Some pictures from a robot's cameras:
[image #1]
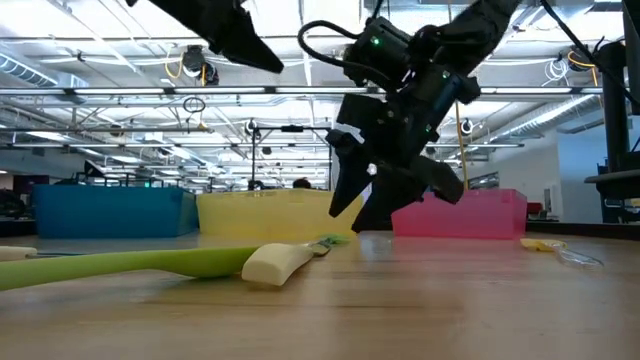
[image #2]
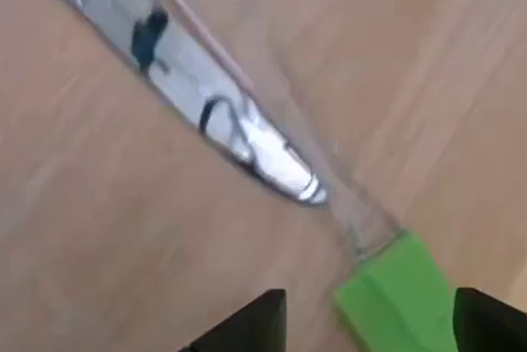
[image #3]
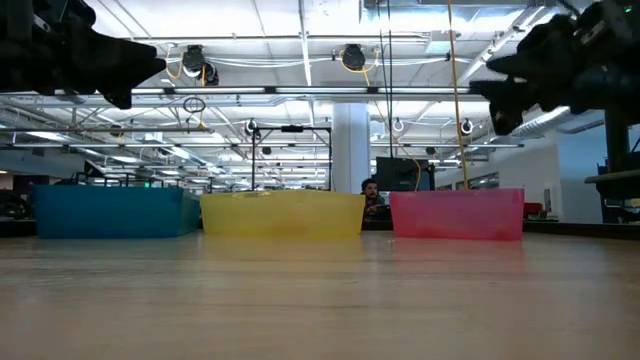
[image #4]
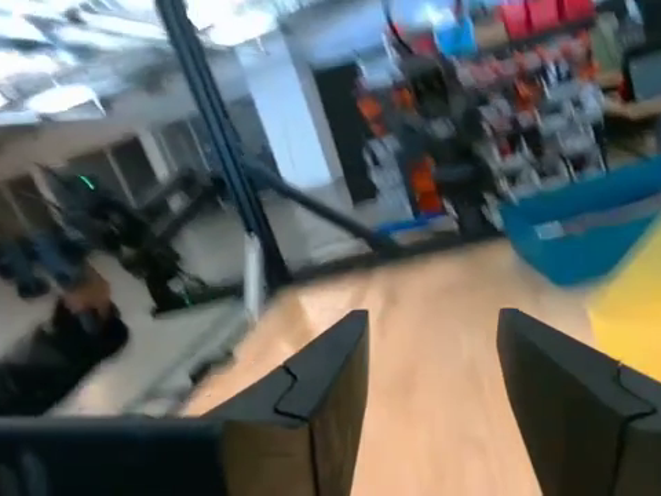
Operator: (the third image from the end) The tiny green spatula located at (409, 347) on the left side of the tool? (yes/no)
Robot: No.
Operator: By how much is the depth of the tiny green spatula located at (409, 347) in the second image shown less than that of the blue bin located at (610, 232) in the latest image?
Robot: 34.3 centimetres.
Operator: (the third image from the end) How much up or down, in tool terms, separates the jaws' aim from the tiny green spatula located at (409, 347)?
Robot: Down by 2.8 centimetres.
